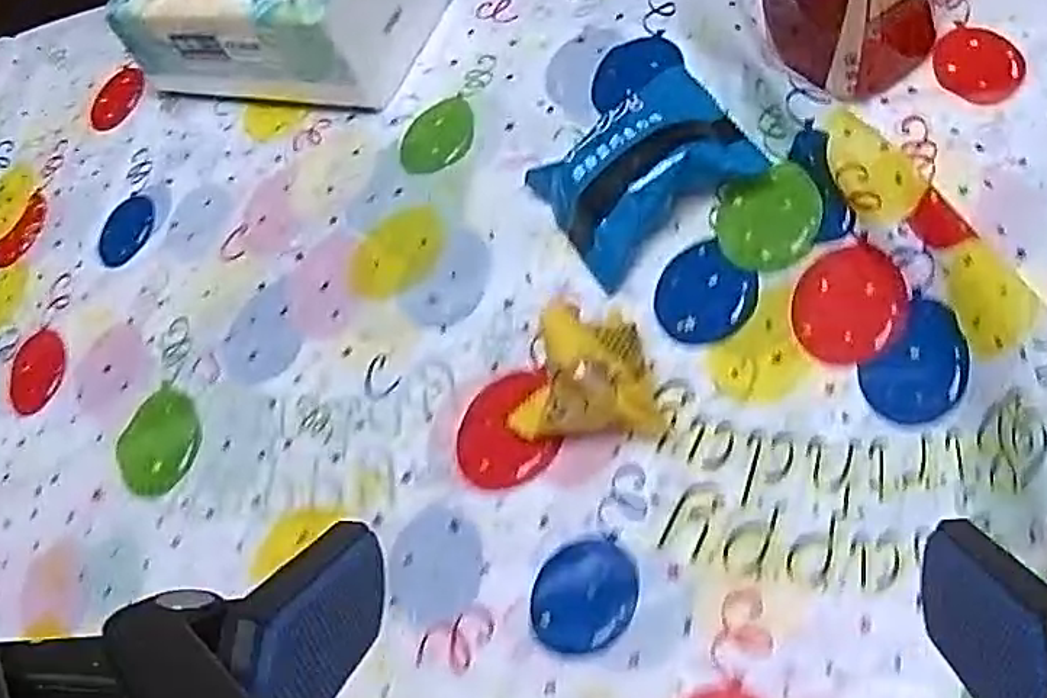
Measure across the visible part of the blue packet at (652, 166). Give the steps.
True size ≈ 8.0 cm
Opposite edges: (567, 234), (721, 112)
Apparent size = sqrt((721 - 567)^2 + (234 - 112)^2) = 196 px
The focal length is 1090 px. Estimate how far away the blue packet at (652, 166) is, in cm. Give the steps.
Distance from the camera = focal length * true size / apparent size = 1090 * 8.0 / 196 = 44.5 cm
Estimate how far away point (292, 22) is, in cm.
46.3
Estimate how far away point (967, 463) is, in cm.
35.6
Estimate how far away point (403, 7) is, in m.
0.510
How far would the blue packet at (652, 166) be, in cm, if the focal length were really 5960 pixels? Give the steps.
Distance from the camera = focal length * true size / apparent size = 5960 * 8.0 / 196 = 243.3 cm
